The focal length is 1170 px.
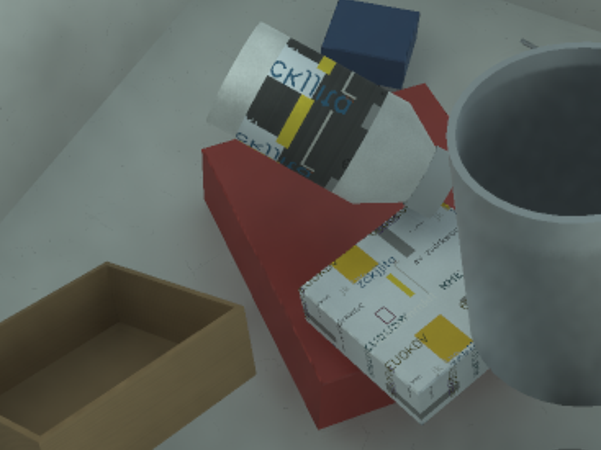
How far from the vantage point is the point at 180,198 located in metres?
0.639

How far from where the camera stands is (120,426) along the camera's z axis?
16.12 inches

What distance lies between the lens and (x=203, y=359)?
0.436 metres

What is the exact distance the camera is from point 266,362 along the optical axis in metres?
0.575

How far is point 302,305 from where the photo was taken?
21.53 inches

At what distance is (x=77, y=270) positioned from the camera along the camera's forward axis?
0.606m

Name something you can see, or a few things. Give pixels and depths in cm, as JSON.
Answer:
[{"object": "bottle", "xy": [329, 125], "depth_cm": 49.9}, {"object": "block", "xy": [372, 40], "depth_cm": 68.9}]
